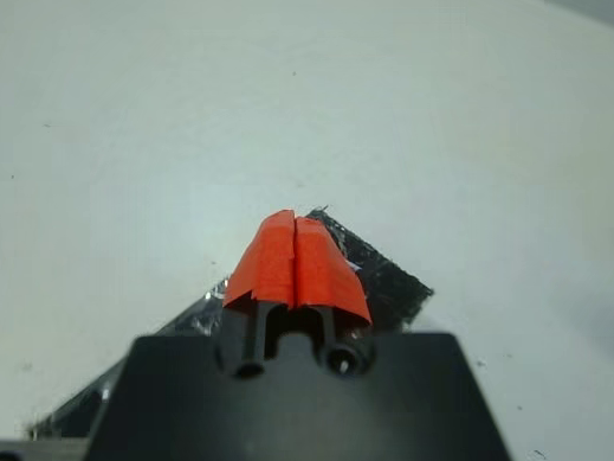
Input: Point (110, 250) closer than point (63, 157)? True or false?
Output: true
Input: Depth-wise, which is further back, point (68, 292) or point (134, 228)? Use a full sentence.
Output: In this photo, of point (68, 292) and point (134, 228), the more distant one is point (134, 228).
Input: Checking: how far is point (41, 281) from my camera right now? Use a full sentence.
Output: The distance between the lens and point (41, 281) is 4.8 in.
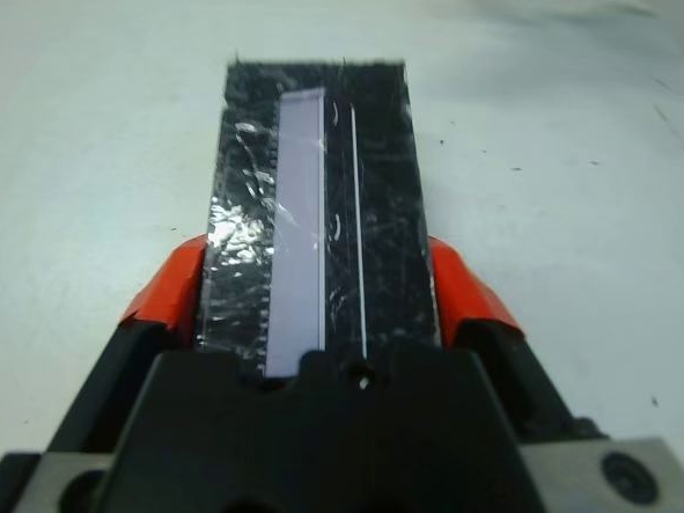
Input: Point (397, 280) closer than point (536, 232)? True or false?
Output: true
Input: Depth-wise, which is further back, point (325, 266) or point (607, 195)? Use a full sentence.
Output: In this photo, of point (325, 266) and point (607, 195), the more distant one is point (607, 195).
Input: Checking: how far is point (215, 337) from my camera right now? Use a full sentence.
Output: The distance between the lens and point (215, 337) is 3.3 in.
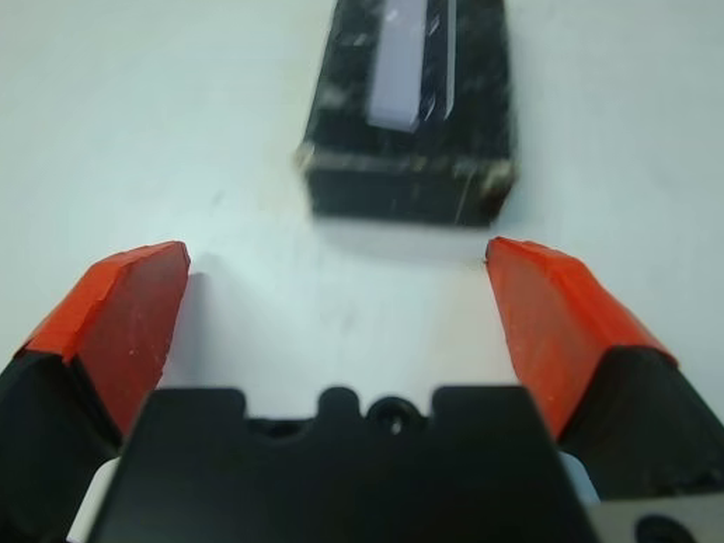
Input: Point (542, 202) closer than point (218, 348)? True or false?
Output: false
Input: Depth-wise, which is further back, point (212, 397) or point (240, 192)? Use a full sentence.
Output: In this photo, of point (212, 397) and point (240, 192), the more distant one is point (240, 192).
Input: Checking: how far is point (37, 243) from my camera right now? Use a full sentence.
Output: The distance between the lens and point (37, 243) is 5.6 in.
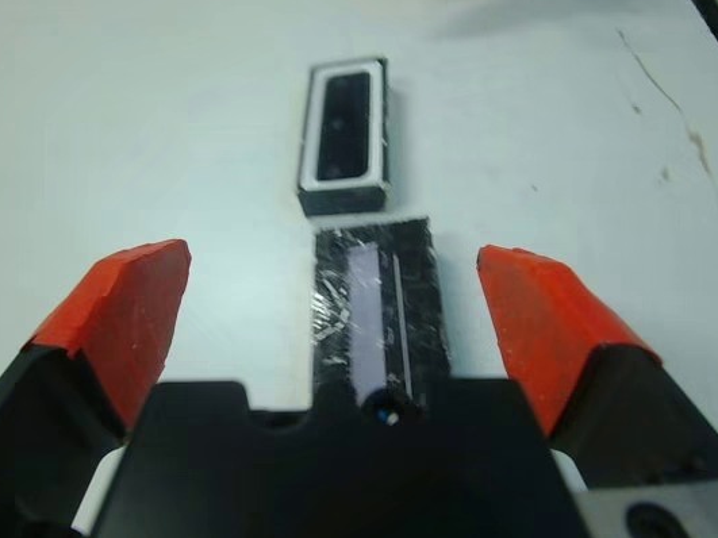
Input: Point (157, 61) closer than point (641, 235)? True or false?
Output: false
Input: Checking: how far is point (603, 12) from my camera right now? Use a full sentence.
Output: The distance between the lens and point (603, 12) is 12.2 in.
